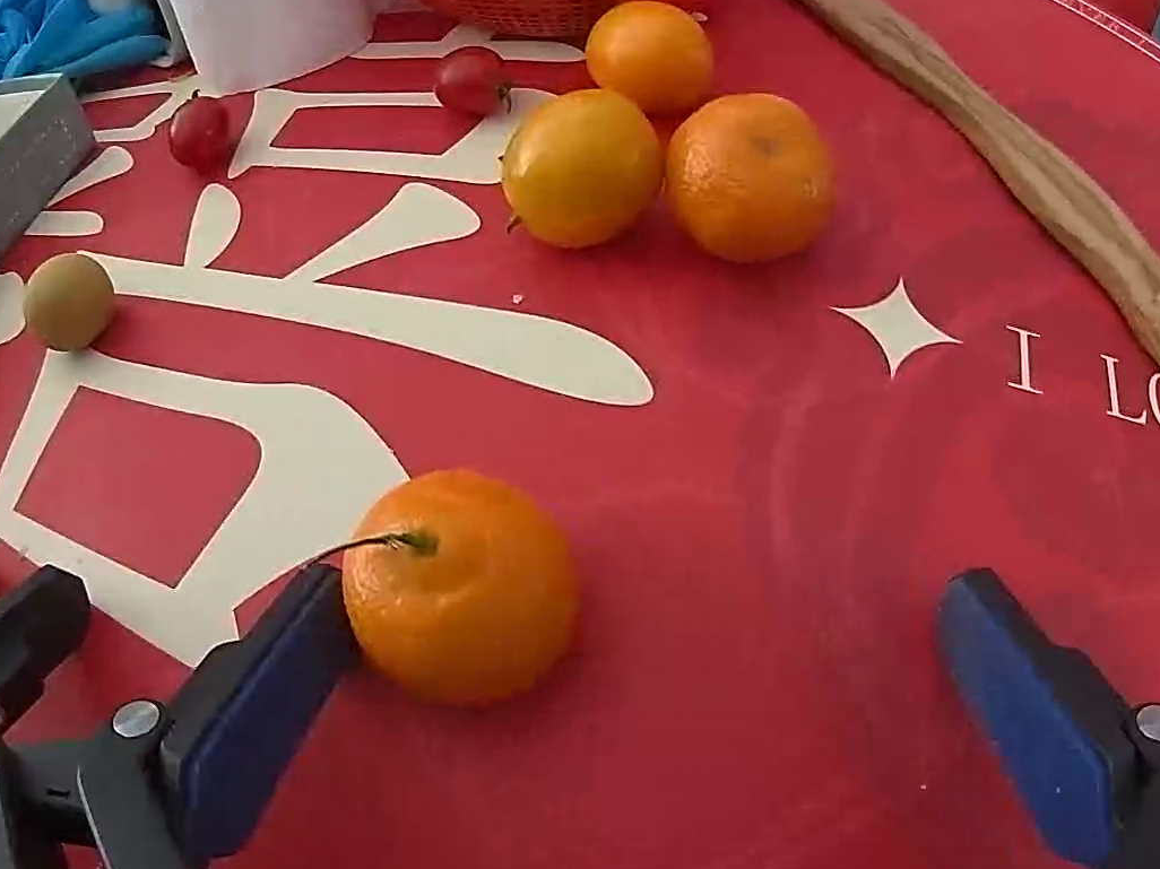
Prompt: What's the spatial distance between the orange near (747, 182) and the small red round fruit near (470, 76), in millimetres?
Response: about 95 mm

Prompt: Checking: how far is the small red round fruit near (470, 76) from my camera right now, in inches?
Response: about 7.1 in

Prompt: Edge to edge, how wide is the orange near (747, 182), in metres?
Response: about 0.035 m

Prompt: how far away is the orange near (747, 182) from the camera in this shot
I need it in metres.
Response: about 0.136 m

